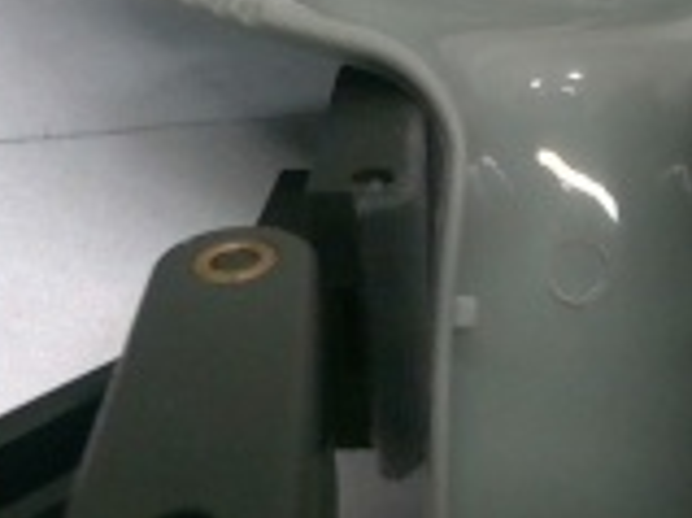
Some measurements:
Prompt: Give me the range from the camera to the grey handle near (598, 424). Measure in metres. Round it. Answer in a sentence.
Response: From the lens, the grey handle near (598, 424) is about 0.08 m away.

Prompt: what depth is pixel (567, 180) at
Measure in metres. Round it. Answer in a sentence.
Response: From where the picture was taken, pixel (567, 180) is about 0.09 m away.

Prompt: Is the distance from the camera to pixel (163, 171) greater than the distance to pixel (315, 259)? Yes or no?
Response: Yes

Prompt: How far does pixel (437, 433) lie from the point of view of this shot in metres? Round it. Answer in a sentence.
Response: Pixel (437, 433) sits 0.08 m from the camera.

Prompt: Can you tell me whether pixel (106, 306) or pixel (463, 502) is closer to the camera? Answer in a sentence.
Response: Of pixel (106, 306) and pixel (463, 502), nearest the camera position is pixel (463, 502).

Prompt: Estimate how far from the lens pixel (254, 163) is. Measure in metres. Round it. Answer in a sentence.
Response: Pixel (254, 163) has a depth from the camera of 0.12 m.

